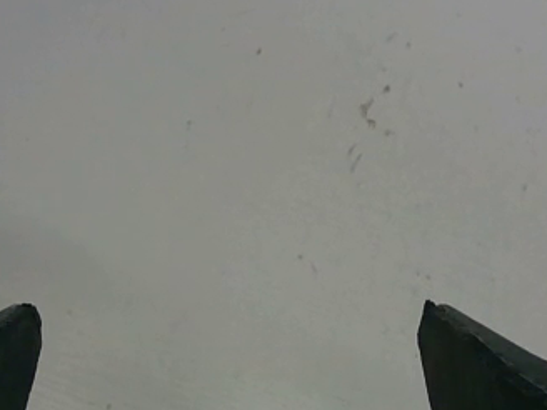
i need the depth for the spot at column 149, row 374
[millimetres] ~383 millimetres
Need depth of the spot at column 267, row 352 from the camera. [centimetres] ~41 centimetres
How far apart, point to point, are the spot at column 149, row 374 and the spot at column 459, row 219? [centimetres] ~26 centimetres
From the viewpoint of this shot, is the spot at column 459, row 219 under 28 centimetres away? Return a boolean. false
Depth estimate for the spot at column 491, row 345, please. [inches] ~4 inches
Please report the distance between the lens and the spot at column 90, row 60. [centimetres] ~47 centimetres
